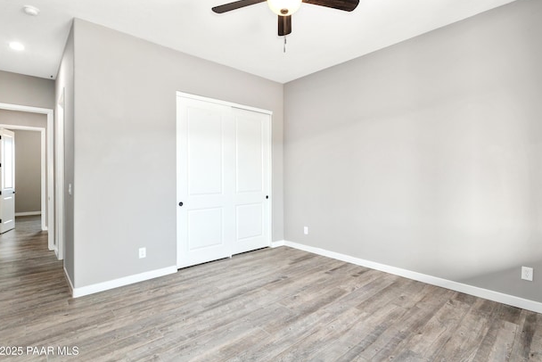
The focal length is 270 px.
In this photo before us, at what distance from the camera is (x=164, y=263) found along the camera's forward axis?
338 cm

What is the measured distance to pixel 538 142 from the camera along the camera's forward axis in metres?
2.37

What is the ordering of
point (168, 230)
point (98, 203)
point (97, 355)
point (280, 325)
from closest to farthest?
point (97, 355) → point (280, 325) → point (98, 203) → point (168, 230)

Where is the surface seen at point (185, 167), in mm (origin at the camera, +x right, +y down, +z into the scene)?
(-1140, -186, 3594)

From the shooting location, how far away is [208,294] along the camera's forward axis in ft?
9.27

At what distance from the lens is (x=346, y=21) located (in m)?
2.80

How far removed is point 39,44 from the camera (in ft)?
10.8

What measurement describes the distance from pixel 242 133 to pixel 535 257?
3.69m

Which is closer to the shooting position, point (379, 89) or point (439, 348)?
point (439, 348)

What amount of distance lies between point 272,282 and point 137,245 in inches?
64.4

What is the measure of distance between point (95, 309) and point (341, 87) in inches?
155

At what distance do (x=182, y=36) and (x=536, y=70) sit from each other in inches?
142

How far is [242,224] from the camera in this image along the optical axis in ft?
14.0

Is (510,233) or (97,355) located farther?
(510,233)

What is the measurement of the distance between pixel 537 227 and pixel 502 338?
1076 mm

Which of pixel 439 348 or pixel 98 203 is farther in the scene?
pixel 98 203

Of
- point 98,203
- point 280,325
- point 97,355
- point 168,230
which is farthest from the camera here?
point 168,230

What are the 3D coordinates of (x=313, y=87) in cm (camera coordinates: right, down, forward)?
(68, -150, 427)

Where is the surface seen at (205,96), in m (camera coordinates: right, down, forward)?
(-0.92, -1.19, 3.76)

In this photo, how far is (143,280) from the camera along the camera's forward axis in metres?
3.19

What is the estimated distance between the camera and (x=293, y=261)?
3878 millimetres

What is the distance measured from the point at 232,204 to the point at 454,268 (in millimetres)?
2935

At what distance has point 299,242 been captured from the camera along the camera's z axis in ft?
14.9
